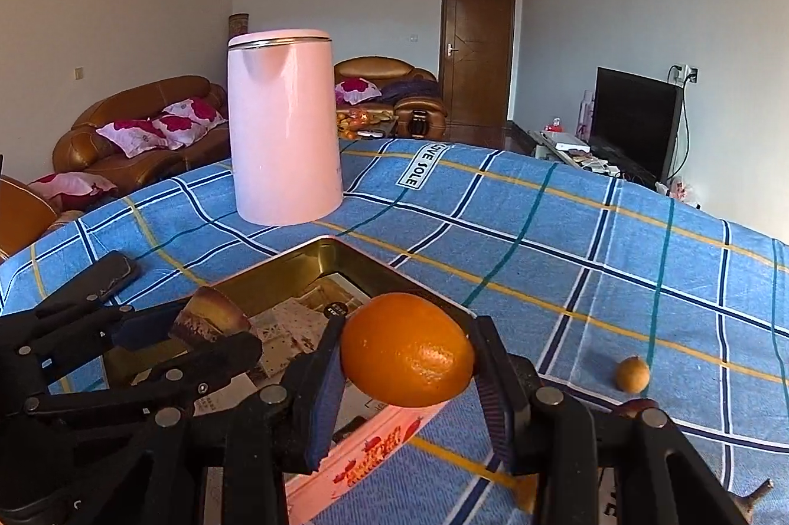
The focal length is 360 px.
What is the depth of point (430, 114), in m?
3.190
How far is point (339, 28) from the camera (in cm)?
367.2
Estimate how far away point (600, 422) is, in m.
0.066
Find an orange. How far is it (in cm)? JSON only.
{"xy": [404, 354], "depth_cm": 9.4}
